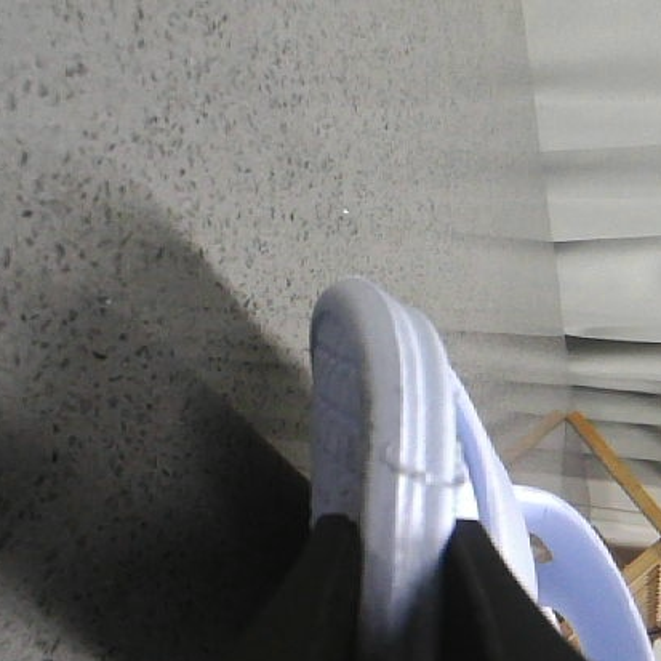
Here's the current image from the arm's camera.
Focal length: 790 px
What horizontal-and-vertical displacement aligns the gripper with the slipper at column 386, row 402, in centimetres? 0.2 centimeters left / 2.7 centimeters up
